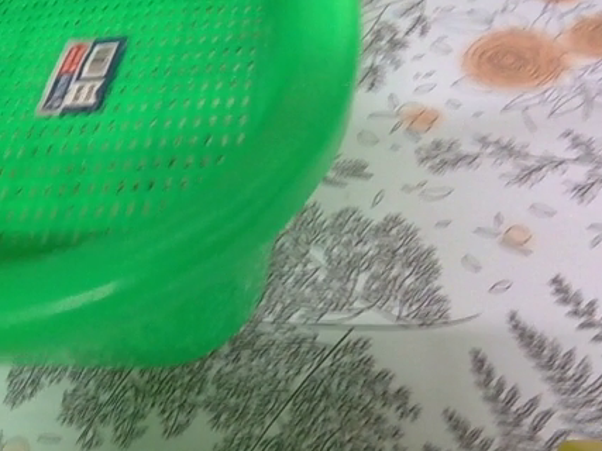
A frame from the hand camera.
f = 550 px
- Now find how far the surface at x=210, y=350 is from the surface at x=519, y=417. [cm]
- 9.1cm
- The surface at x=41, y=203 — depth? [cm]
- 21.9cm
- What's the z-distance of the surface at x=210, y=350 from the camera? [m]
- 0.166m
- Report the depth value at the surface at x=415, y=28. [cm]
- 26.6cm
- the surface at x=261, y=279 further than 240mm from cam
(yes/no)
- no
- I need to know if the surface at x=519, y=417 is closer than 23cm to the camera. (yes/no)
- yes
